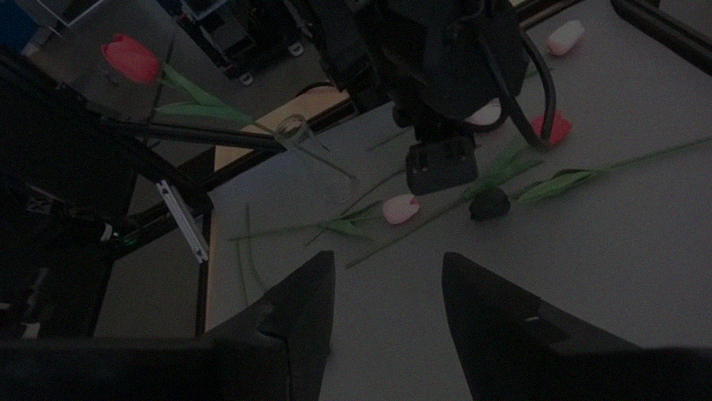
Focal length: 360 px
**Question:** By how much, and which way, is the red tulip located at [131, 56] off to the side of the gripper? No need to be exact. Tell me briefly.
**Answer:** That's 217 millimetres left.

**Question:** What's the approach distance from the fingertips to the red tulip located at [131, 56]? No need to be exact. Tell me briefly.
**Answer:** I'd say 256 millimetres.

